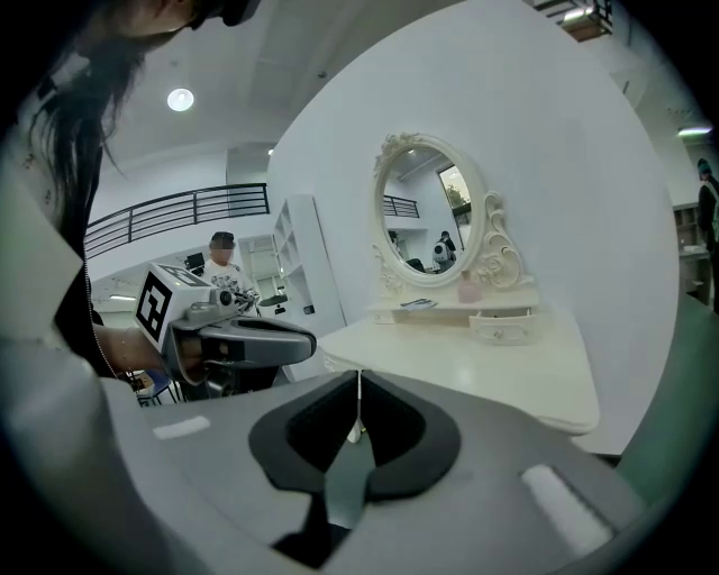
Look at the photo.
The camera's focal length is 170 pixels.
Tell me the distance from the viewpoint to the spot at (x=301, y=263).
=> Roughly 1.38 meters from the viewpoint.
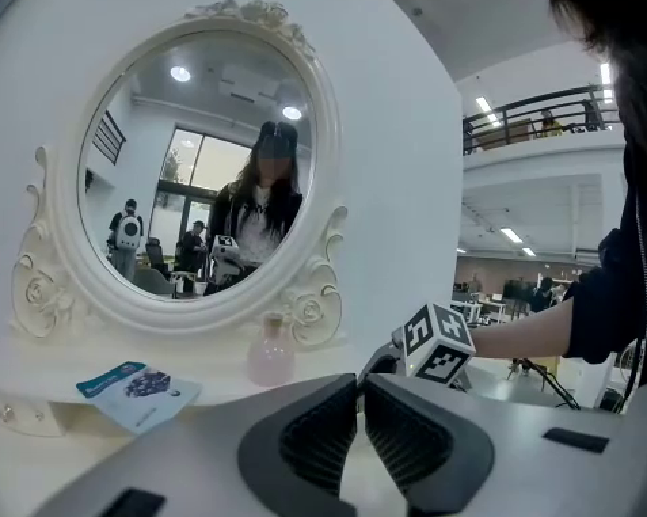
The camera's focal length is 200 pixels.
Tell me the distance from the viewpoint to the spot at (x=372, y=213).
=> Roughly 0.50 meters from the viewpoint.
